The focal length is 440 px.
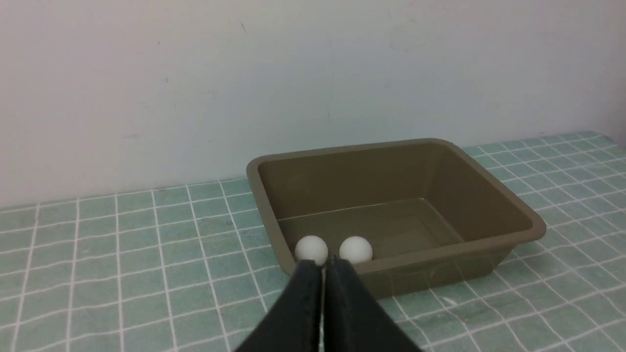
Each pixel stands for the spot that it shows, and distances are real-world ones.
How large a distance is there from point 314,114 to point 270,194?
0.15 meters

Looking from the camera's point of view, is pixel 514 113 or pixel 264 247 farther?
pixel 514 113

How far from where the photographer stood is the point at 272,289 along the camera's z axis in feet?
1.66

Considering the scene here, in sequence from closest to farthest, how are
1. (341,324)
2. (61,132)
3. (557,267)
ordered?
(341,324), (61,132), (557,267)

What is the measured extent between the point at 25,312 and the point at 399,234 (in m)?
0.44

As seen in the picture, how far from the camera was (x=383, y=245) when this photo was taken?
0.58 metres

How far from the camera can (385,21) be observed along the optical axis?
0.61 m

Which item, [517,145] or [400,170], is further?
[517,145]

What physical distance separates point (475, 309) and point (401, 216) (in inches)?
6.75

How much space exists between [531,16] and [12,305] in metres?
0.80

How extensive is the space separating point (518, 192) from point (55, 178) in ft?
2.28

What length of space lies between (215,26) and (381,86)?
0.877 feet

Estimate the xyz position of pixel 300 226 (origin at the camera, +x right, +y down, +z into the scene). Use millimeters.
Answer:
(-20, 61, 595)

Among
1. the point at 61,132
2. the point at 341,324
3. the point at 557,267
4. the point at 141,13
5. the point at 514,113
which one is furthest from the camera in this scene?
the point at 514,113

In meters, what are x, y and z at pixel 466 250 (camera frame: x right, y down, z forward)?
(0.153, 0.069, 0.447)

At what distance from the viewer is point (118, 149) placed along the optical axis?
579 millimetres

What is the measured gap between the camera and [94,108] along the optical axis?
534 mm

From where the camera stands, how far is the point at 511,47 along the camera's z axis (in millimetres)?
727

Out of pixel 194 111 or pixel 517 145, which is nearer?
pixel 194 111

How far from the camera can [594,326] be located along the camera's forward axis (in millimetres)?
503

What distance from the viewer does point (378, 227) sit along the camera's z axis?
2.002 ft

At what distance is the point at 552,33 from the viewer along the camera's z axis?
745 millimetres

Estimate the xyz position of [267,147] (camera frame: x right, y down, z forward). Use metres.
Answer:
(-0.072, -0.051, 0.664)
